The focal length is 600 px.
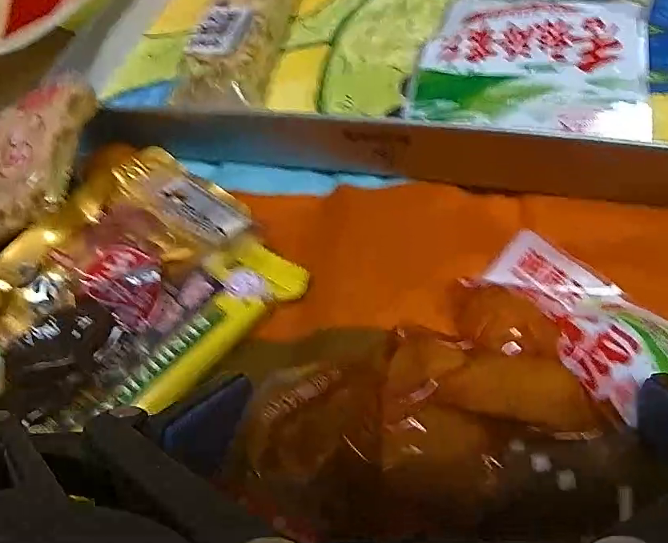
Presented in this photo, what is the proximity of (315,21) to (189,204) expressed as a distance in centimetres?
14.2

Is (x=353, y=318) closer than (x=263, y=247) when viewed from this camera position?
Yes

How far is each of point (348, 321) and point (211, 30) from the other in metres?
0.157

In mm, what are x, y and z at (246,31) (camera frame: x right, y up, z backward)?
(-42, 104, -248)

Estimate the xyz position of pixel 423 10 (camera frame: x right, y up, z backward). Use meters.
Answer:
(0.041, 0.130, -0.276)

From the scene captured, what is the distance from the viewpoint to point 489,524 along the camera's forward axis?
0.127 meters

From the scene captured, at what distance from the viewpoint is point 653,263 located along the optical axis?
0.541ft

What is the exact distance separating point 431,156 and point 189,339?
0.101 m

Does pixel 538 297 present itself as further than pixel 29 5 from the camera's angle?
No

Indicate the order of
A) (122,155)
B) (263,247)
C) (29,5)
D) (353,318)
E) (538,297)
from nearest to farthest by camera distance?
(538,297)
(353,318)
(263,247)
(122,155)
(29,5)

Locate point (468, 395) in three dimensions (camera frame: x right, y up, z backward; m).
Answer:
(0.031, -0.029, -0.136)

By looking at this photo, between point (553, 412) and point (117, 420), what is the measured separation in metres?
0.096

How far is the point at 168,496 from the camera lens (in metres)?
0.070

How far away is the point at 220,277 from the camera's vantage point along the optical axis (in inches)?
7.46

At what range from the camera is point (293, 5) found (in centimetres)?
28.3

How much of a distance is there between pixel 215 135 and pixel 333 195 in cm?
5.5

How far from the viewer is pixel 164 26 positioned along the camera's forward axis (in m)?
0.324

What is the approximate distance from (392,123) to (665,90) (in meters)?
0.119

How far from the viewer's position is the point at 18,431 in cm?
8.6

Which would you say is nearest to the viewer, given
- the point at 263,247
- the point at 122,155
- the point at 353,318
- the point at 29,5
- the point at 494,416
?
the point at 494,416

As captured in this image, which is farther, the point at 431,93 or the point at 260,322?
the point at 431,93

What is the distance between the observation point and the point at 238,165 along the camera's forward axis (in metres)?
0.246

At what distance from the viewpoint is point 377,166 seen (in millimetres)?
217
